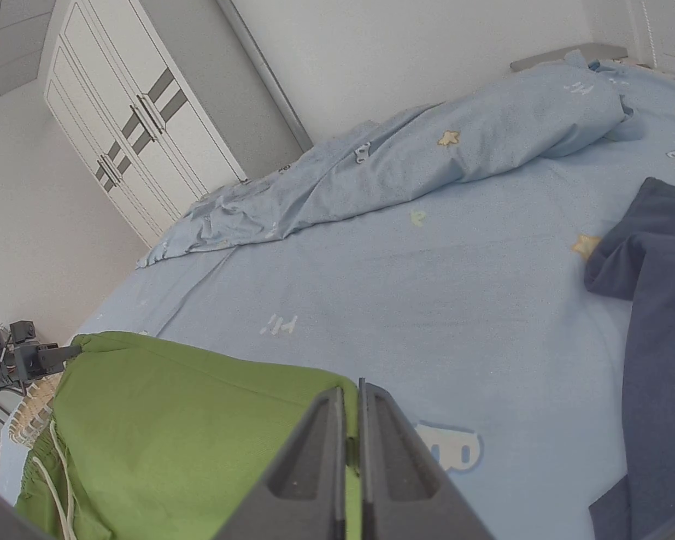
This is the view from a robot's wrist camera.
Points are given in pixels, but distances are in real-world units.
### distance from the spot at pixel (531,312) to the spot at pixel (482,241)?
about 10 cm

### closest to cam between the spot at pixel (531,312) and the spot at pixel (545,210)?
the spot at pixel (531,312)

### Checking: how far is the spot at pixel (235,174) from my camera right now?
about 128 cm

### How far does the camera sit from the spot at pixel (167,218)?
about 177 cm

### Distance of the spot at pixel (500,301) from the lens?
about 21 cm

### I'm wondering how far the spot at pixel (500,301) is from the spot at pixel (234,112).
about 142 cm

